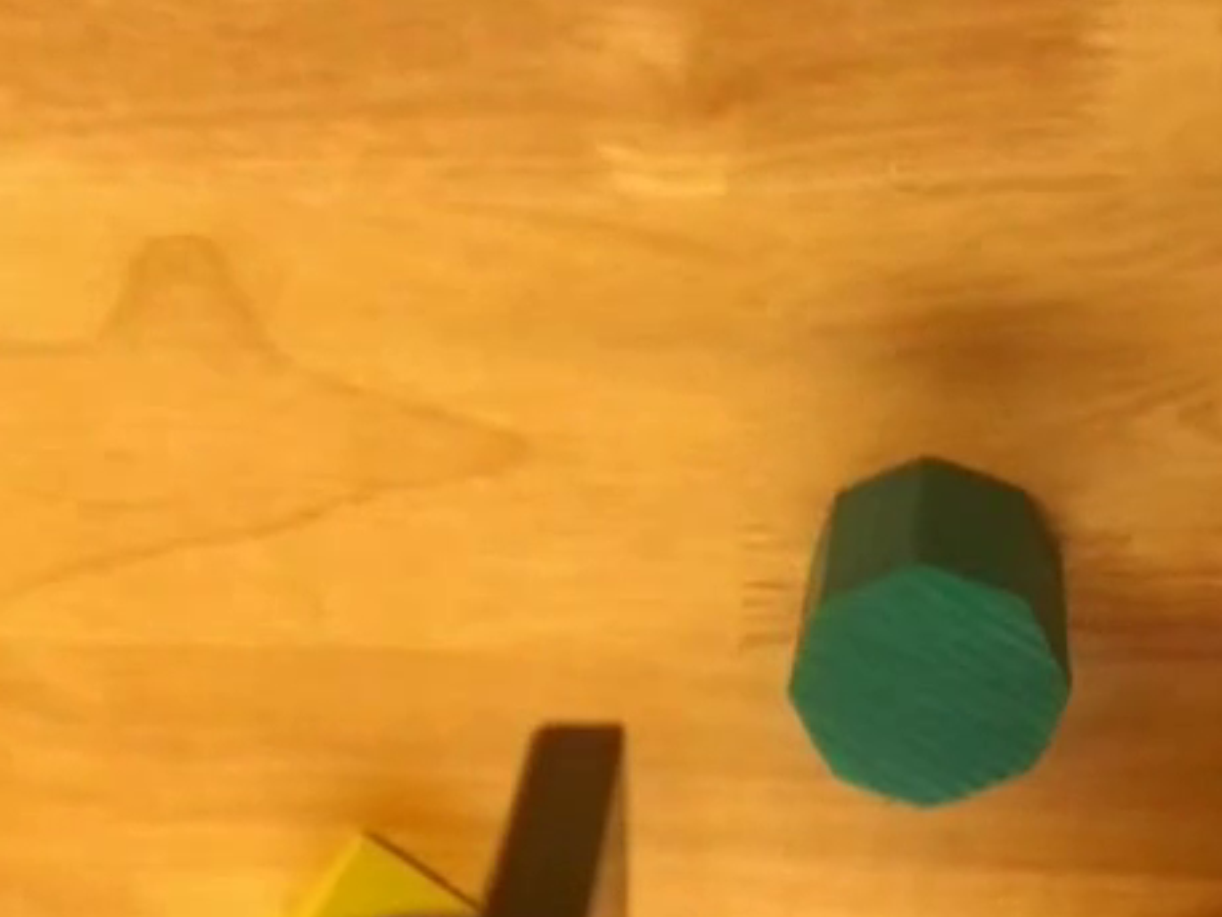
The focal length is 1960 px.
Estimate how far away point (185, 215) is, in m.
0.293
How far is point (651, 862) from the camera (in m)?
0.340
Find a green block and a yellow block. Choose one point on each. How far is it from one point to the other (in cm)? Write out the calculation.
Green block: pixel (929, 659), depth: about 27.1 cm
Yellow block: pixel (356, 886), depth: about 33.5 cm
Difference in the image plane: about 10.2 cm
Depth difference = 33.5 - 27.1 = 6.4 cm
Distance = sqrt(difference in the image plane^2 + depth difference^2) = sqrt(10.2^2 + 6.4^2) = 12.0 cm
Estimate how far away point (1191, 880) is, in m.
0.330
